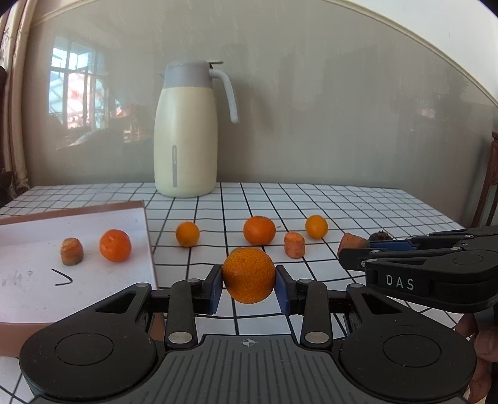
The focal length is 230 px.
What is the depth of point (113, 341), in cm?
5.2
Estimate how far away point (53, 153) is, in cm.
48.3
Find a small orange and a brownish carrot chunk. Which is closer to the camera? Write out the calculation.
Small orange: at (115, 241), depth ≈ 23.2 cm
Brownish carrot chunk: at (294, 247), depth ≈ 28.3 cm
Depths: 23.2 < 28.3
Closer to the camera: small orange
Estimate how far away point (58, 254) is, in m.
0.232
